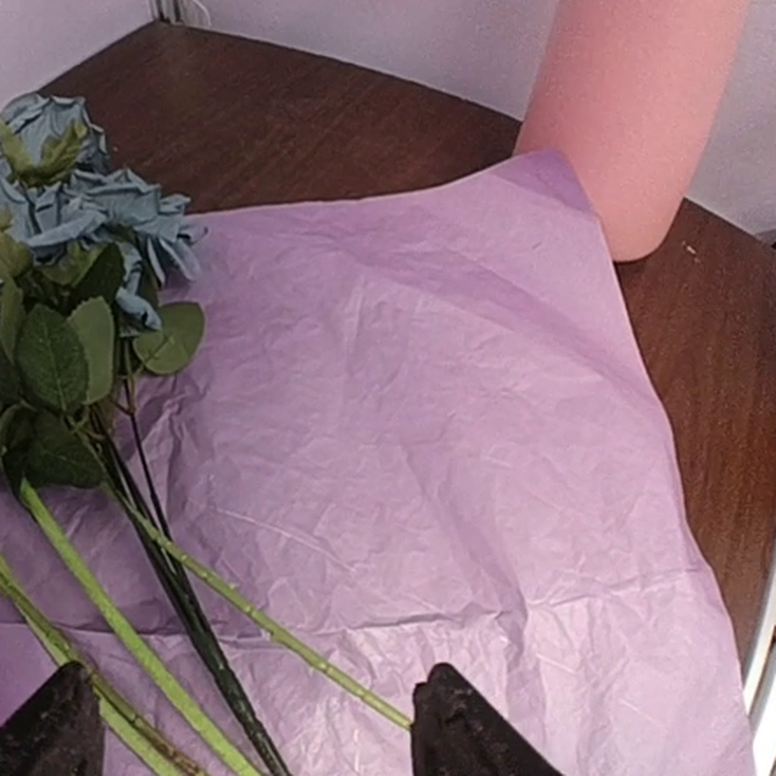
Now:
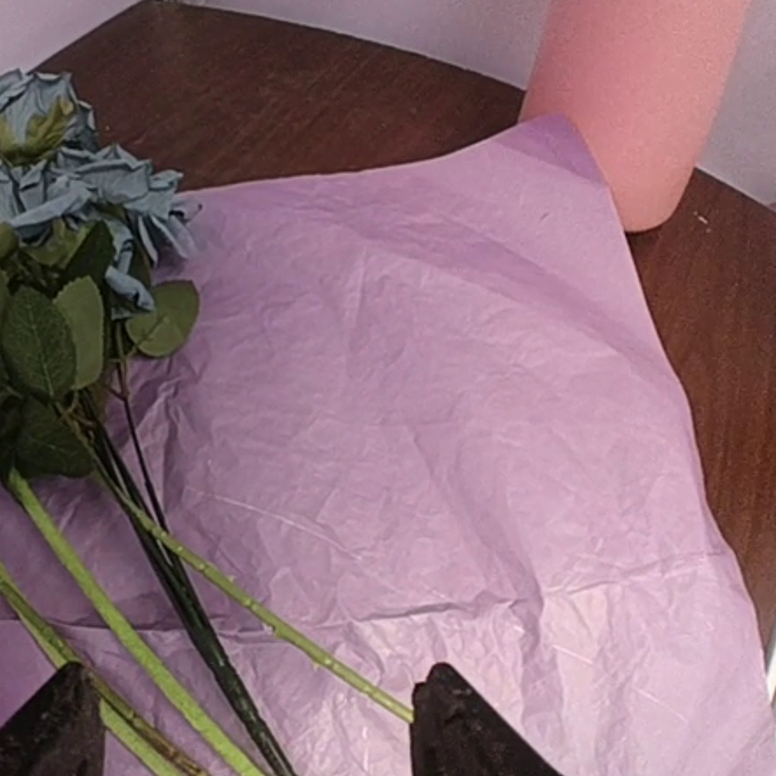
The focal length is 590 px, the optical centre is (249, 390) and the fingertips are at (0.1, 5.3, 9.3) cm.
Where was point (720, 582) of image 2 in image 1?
[698, 597]
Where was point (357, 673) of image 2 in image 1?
[351, 678]
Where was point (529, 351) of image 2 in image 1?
[518, 376]
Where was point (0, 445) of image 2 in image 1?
[12, 455]
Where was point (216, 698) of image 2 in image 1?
[215, 700]
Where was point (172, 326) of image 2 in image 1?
[178, 346]
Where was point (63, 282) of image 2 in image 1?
[76, 301]
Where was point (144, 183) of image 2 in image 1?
[153, 206]
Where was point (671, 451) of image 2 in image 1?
[653, 472]
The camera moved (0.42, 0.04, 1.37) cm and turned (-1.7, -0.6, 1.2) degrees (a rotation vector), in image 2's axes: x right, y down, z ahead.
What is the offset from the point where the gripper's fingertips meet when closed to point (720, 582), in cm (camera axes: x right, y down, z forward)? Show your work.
In image 1: (698, 597)
Lens distortion: too large to triangulate
Depth by eye ≈ 19.4 cm
Right of the camera ≈ 20.8 cm
Down from the camera ≈ 8.5 cm
Offset = (right, down, depth) − fingertips = (20.8, 8.5, 19.4) − (0.1, 5.3, 9.3) = (20.7, 3.2, 10.1) cm
Would the fingertips close on that exact spot? no
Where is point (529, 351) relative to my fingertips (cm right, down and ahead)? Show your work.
In image 1: (518, 376)
Lens distortion: too large to triangulate
Depth by eye ≈ 26.9 cm
Right of the camera ≈ 13.9 cm
Down from the camera ≈ -1.9 cm
Offset = (right, down, depth) − fingertips = (13.9, -1.9, 26.9) − (0.1, 5.3, 9.3) = (13.8, -7.2, 17.6) cm
Would the fingertips close on that exact spot? no
